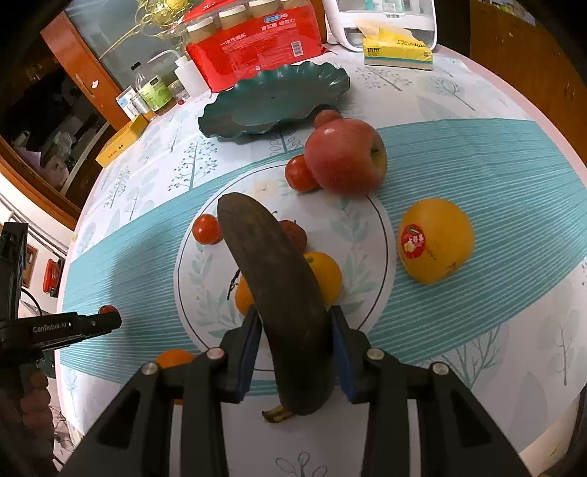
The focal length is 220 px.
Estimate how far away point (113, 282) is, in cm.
23.1
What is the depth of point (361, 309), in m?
0.145
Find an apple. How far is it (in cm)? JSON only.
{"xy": [345, 156], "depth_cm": 13.5}
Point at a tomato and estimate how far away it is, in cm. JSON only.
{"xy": [300, 179], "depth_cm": 18.0}
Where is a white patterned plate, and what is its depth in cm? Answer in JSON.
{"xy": [351, 230], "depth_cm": 17.2}
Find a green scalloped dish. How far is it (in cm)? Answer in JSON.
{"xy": [286, 93], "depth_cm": 28.9}
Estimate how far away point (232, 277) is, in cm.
18.2
